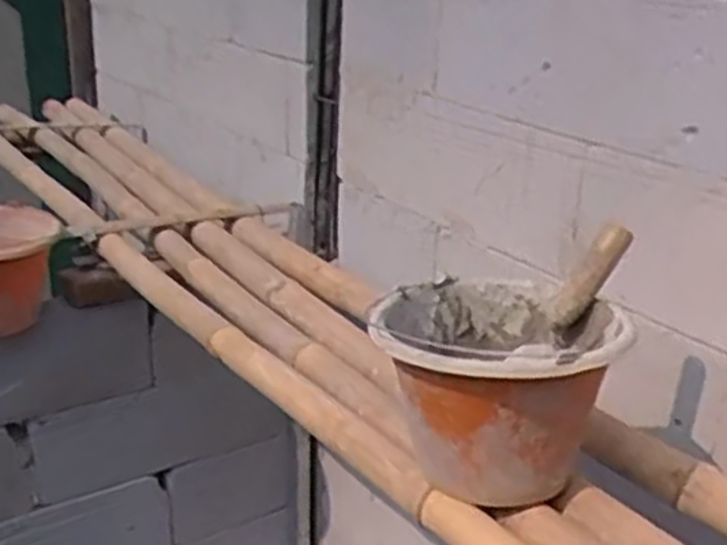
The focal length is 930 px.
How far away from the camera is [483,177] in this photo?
1.524 m

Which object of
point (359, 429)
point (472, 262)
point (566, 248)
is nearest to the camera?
point (359, 429)

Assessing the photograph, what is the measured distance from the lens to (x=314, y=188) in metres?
2.067

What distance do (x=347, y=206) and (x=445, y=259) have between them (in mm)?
325

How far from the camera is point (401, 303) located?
1.027m

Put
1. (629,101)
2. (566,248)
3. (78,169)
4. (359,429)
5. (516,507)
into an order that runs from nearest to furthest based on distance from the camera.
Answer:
(516,507), (359,429), (629,101), (566,248), (78,169)

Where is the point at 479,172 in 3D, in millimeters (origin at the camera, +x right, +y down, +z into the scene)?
(190, -165, 1533)

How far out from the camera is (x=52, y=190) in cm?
244.7

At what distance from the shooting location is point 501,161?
4.815 feet

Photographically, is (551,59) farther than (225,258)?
No

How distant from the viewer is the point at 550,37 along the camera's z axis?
132.6 cm

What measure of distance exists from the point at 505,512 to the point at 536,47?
700mm

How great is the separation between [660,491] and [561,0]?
0.678 m

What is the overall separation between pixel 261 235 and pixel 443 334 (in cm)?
97.2

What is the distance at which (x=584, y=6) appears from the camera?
1.281 meters

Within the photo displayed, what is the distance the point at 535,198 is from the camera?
1.422 m

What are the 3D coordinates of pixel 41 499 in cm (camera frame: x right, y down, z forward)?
(-67.2, 47.4, 190.5)

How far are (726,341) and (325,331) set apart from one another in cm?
57.2

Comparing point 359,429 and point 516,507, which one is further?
point 359,429

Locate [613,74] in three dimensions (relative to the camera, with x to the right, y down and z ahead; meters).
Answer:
(0.328, -0.261, 1.233)

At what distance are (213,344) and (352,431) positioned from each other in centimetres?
39.9

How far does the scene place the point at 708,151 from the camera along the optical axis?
113.1 centimetres

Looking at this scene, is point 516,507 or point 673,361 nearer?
point 516,507
